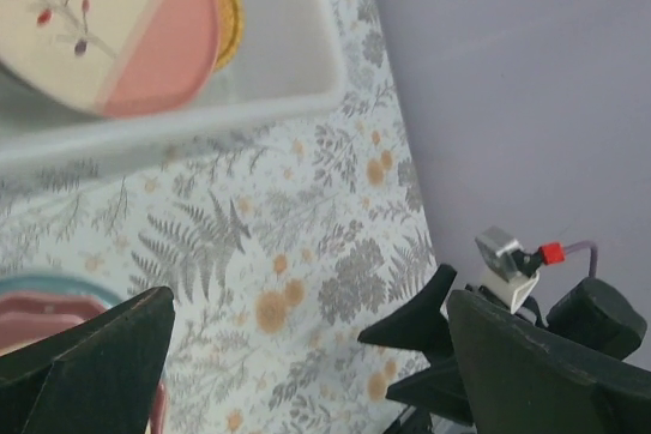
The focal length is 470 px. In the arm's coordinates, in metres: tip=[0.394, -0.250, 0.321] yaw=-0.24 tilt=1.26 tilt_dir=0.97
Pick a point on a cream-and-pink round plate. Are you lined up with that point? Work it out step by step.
Cream-and-pink round plate: pixel (109, 30)
Where the gripper would land if it went straight down: (27, 324)
Gap right in the image ≈ 0.011 m
Gap up in the image ≈ 0.214 m
Image right, in the arm's axes = (cos(yaw), sin(yaw)) = (cos(-0.24), sin(-0.24)) = (0.971, -0.238)
Image up, in the arm's axes = (-sin(yaw), cos(yaw)) = (0.238, 0.971)
Move = gap right × image right + gap up × image up = 0.011 × (0.971, -0.238) + 0.214 × (0.238, 0.971) = (0.062, 0.205) m
Target = tip + move = (0.394, -0.250) + (0.062, 0.205) = (0.456, -0.045) m
Length of the move = √(0.062² + 0.205²) = 0.214 m
Lined up (within 0.02 m)? 0.214 ≥ 0.02, so no
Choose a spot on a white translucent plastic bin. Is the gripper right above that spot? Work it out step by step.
White translucent plastic bin: pixel (0, 128)
Where the gripper would land if it went straight down: (27, 324)
Gap right in the image ≈ -0.033 m
Gap up in the image ≈ 0.141 m
Image right, in the arm's axes = (cos(yaw), sin(yaw)) = (cos(-0.24), sin(-0.24)) = (0.971, -0.238)
Image up, in the arm's axes = (-sin(yaw), cos(yaw)) = (0.238, 0.971)
Move = gap right × image right + gap up × image up = -0.033 × (0.971, -0.238) + 0.141 × (0.238, 0.971) = (0.002, 0.145) m
Target = tip + move = (0.394, -0.250) + (0.002, 0.145) = (0.396, -0.105) m
Length of the move = √(0.002² + 0.145²) = 0.145 m
Lined up (within 0.02 m)? 0.145 ≥ 0.02, so no
